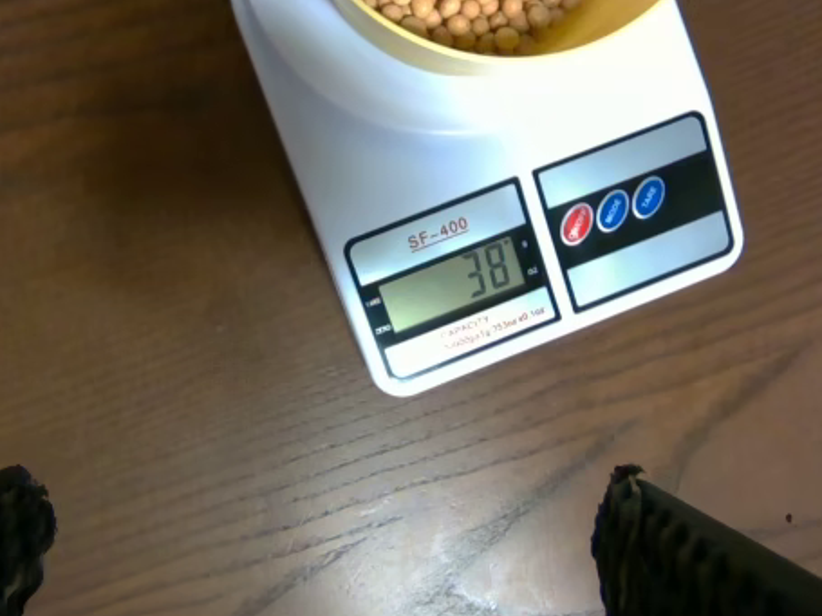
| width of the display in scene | 1.9 cm |
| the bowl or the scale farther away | The scale |
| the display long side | 5.1 cm |
